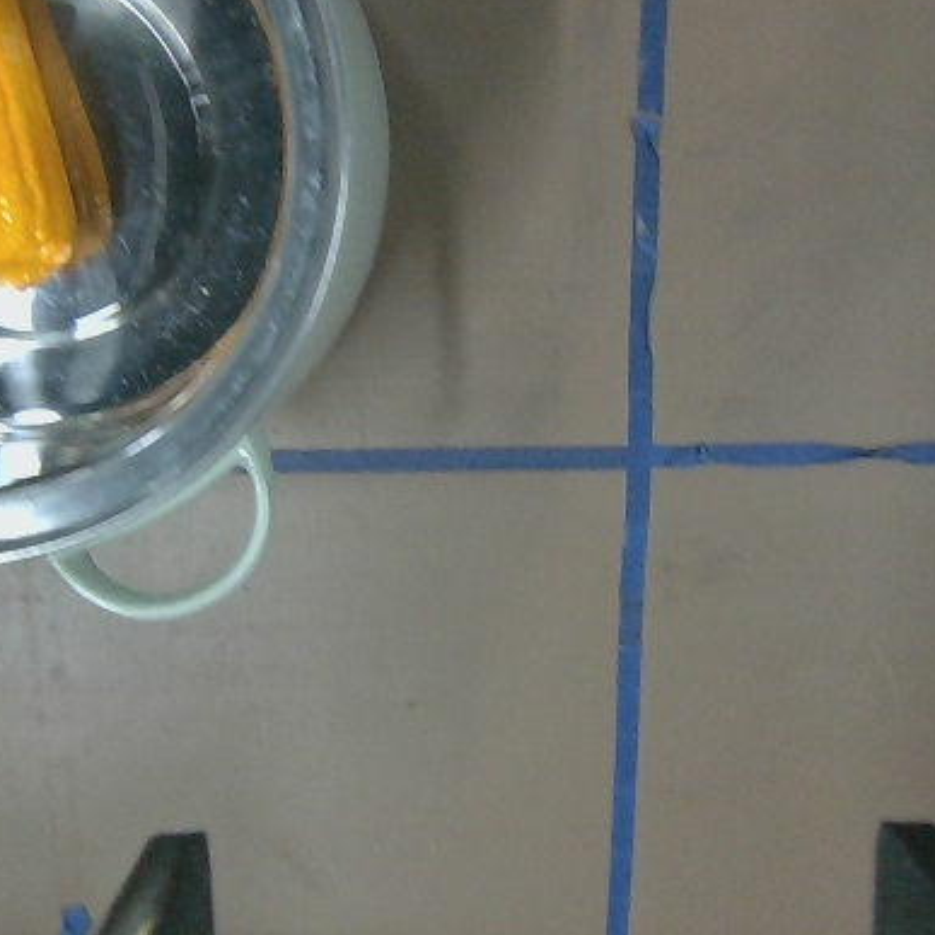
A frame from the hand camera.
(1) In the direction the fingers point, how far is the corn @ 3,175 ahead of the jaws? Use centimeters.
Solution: About 19.5 centimeters.
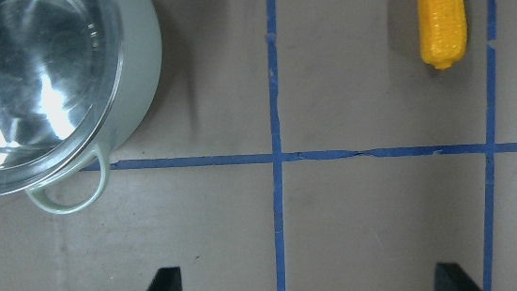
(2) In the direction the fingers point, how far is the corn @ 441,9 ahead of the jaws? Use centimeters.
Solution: About 28.3 centimeters.
